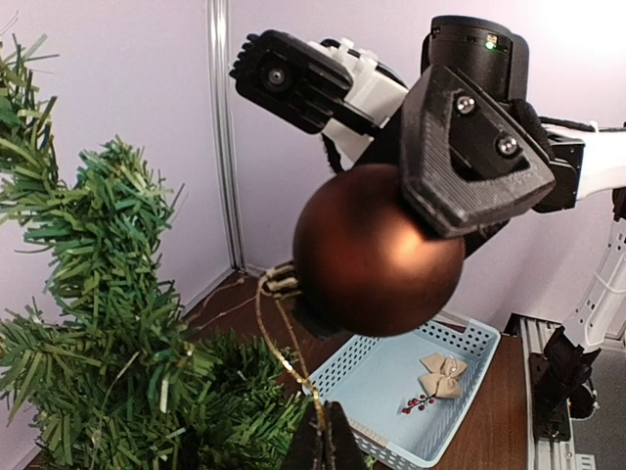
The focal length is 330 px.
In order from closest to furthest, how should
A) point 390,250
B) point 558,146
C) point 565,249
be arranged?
point 390,250 < point 558,146 < point 565,249

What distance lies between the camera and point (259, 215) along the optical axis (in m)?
0.79

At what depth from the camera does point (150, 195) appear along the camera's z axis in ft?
0.37

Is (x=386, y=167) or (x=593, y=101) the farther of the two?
(x=593, y=101)

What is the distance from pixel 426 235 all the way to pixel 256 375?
133 mm

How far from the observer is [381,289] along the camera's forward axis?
0.07 m

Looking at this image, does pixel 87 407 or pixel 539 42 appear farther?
pixel 539 42

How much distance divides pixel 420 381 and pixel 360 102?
1.620 ft

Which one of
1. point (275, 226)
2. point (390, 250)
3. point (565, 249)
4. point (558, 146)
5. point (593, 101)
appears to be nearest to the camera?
point (390, 250)

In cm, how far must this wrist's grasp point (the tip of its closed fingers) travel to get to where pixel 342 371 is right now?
44.1

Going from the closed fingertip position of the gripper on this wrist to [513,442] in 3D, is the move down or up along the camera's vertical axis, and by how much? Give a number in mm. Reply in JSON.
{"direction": "down", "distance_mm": 254}

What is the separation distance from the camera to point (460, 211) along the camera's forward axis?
0.207 feet

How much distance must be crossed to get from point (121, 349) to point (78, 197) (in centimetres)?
4.9

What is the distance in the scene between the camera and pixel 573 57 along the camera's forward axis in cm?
38.7

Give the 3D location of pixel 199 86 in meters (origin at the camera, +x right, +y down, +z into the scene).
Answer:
(-0.266, -0.344, 0.627)

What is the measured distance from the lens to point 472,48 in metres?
0.16

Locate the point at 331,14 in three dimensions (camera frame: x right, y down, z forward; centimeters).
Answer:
(1.9, -43.7, 52.0)

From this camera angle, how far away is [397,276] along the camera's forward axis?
0.235 feet

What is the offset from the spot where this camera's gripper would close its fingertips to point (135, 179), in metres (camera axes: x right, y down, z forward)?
(-0.070, -0.077, 0.014)

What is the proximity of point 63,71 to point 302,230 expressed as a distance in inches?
21.06

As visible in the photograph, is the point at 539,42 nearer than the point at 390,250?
No

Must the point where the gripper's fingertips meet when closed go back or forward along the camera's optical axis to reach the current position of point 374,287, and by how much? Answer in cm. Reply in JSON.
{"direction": "back", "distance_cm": 2.0}

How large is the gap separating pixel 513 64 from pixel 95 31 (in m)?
0.58

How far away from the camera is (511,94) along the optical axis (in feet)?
0.59

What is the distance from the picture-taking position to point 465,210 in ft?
0.21

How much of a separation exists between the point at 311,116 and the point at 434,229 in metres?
0.10

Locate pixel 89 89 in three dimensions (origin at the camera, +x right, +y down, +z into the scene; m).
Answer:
(-0.374, -0.250, 0.400)
